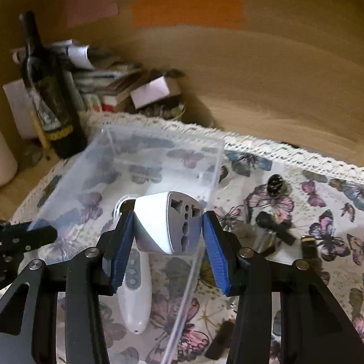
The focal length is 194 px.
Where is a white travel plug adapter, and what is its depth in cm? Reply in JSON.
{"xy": [169, 225], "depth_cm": 10.3}
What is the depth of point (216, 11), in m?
0.236
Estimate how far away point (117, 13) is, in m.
0.285
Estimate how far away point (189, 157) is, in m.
0.249
